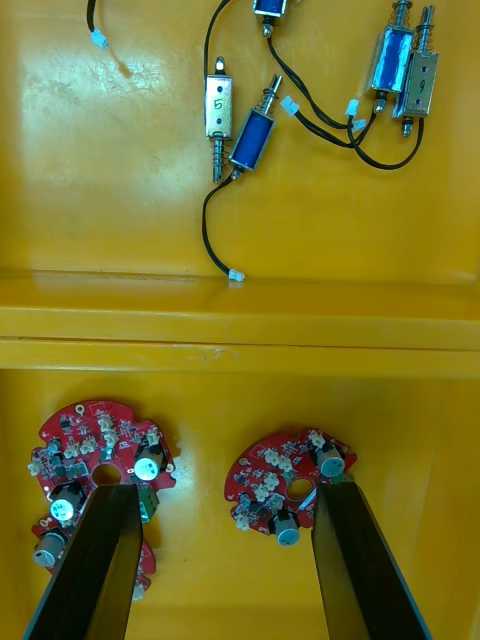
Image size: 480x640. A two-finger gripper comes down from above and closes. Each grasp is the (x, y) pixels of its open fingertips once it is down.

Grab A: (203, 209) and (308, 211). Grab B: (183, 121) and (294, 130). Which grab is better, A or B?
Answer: B

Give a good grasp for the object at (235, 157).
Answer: [[185, 117], [289, 140]]

